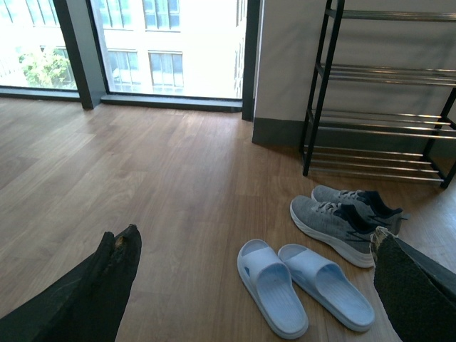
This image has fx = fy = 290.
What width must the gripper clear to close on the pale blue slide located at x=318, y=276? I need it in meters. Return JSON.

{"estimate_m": 0.085}

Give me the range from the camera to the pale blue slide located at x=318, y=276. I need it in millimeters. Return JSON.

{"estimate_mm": 613}

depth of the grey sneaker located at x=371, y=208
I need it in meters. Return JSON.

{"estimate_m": 0.681}

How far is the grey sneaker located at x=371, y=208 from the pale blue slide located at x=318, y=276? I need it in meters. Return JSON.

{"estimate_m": 0.214}

